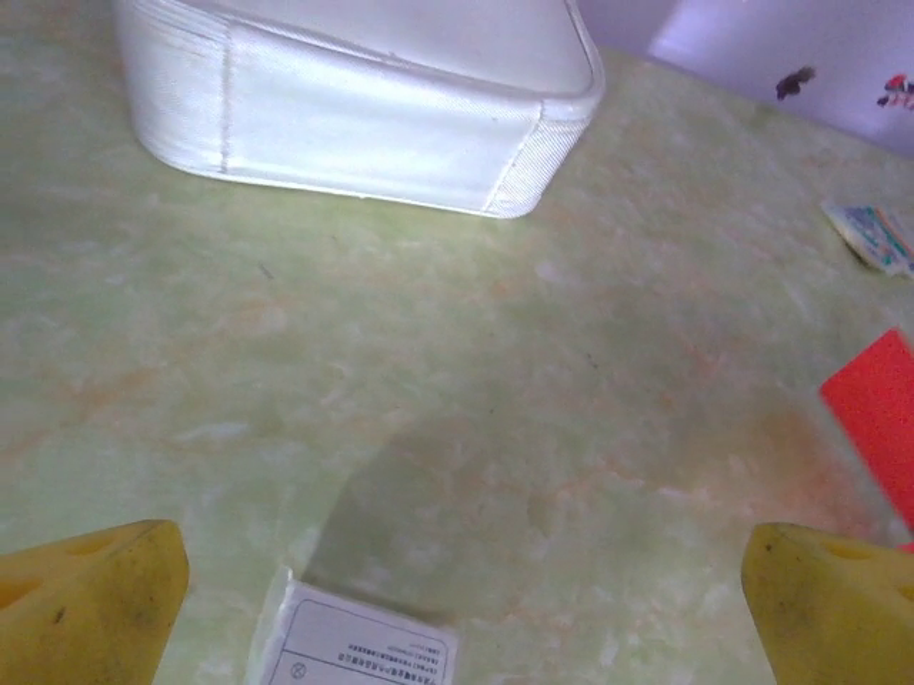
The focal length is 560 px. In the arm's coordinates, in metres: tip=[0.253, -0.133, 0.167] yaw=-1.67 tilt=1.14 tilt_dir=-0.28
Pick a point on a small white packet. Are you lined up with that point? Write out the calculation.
Small white packet: pixel (316, 638)
Going straight down, the gripper lands at: (325, 620)
Gap right in the picture ≈ -0.003 m
Gap up in the picture ≈ -0.006 m
Picture right, in the arm's axes = (cos(yaw), sin(yaw)) = (cos(-1.67), sin(-1.67)) = (-0.099, -0.995)
Picture up, in the arm's axes = (-sin(yaw), cos(yaw)) = (0.995, -0.099)
Move = gap right * picture right + gap up * picture up = -0.003 * (-0.099, -0.995) + (-0.006) * (0.995, -0.099) = (-0.006, 0.004) m
New position = tip + move = (0.253, -0.133) + (-0.006, 0.004) = (0.247, -0.129) m
Distance to move = sqrt((-0.006)^2 + 0.004^2) = 0.007 m
Lined up (within 0.02 m)? 0.007 < 0.02, so yes
